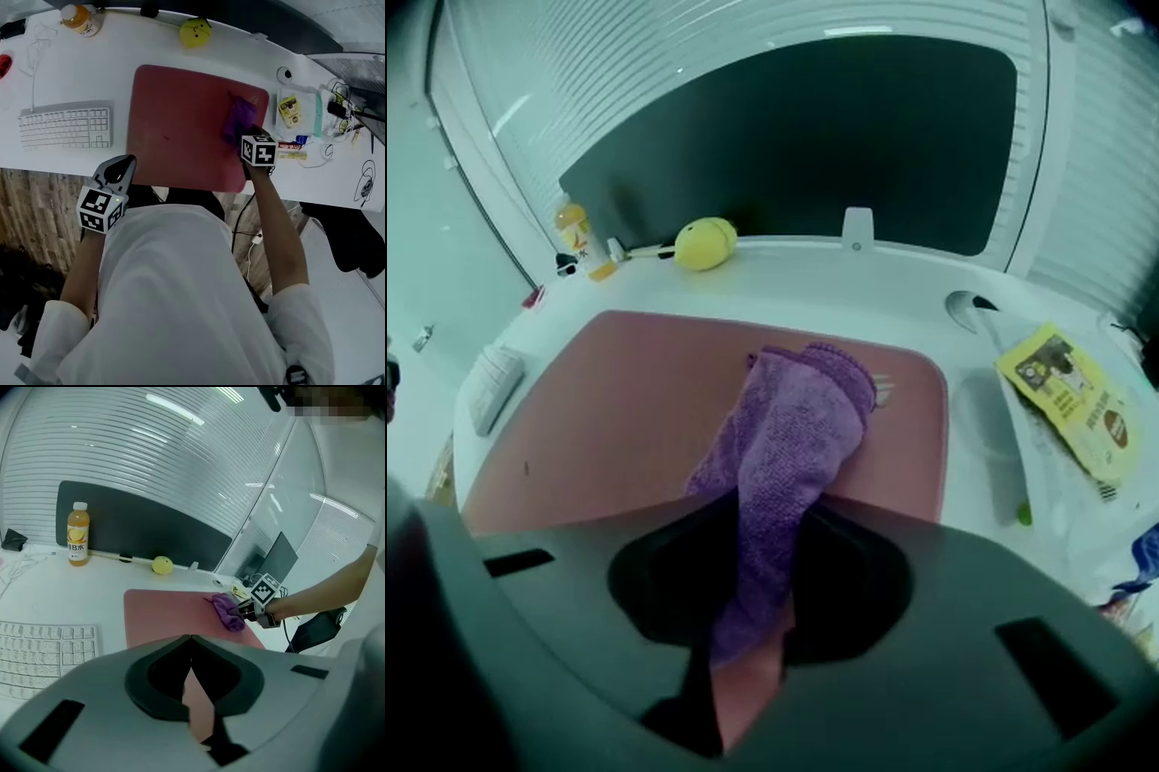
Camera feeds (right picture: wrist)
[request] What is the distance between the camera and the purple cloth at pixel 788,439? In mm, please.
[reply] Roughly 93 millimeters from the viewpoint.
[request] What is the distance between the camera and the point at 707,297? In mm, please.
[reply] Roughly 254 millimeters from the viewpoint.
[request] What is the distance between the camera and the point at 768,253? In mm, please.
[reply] Roughly 298 millimeters from the viewpoint.
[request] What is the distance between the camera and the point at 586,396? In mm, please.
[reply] Roughly 193 millimeters from the viewpoint.
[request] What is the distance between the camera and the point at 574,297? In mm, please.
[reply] Roughly 386 millimeters from the viewpoint.
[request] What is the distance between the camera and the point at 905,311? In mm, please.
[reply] Roughly 189 millimeters from the viewpoint.
